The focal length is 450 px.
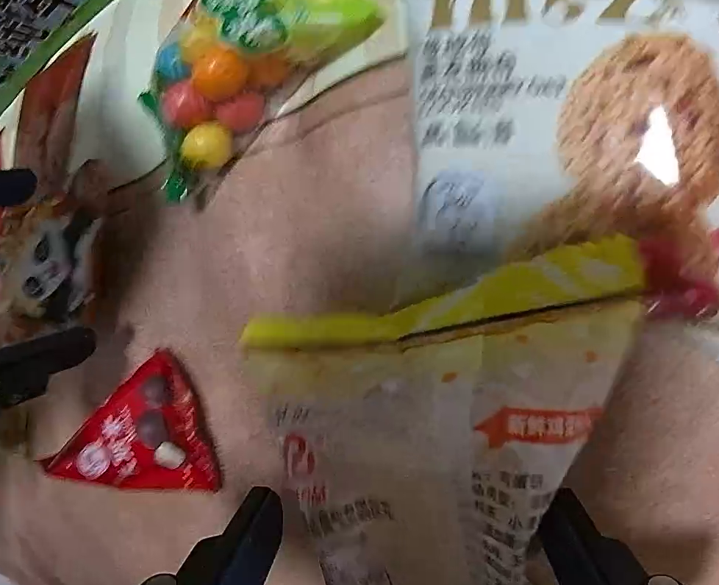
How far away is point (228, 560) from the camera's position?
0.08 meters

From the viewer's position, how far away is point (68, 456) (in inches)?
7.39

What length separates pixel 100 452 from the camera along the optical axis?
0.606 ft

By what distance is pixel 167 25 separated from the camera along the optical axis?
0.604 ft

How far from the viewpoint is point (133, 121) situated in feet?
0.64

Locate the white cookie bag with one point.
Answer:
(568, 98)

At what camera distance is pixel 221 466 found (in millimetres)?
172

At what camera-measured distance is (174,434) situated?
17.4cm
